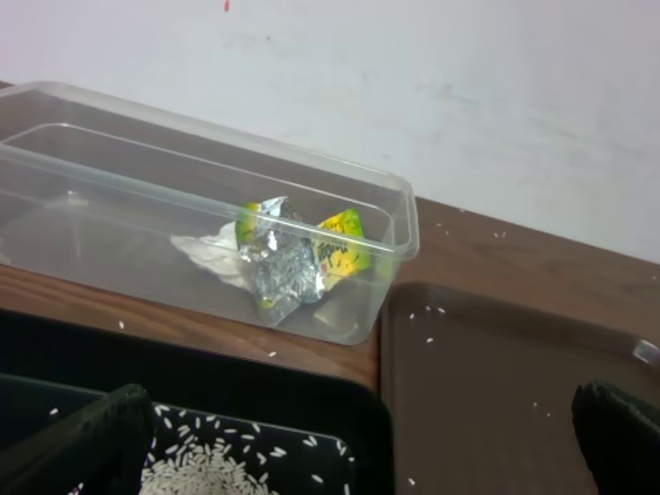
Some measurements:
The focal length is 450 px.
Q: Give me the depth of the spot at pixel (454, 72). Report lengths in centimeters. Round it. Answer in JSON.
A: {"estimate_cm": 52}
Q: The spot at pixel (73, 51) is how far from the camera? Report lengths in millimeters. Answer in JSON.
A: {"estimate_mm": 572}
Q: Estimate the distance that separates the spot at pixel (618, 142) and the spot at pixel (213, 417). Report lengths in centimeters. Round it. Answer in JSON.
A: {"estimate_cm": 56}
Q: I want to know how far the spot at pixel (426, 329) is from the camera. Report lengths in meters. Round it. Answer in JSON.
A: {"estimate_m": 0.38}
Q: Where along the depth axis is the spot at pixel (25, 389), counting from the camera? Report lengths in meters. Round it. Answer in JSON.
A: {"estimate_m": 0.25}
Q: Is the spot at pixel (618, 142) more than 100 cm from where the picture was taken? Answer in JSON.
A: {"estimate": false}
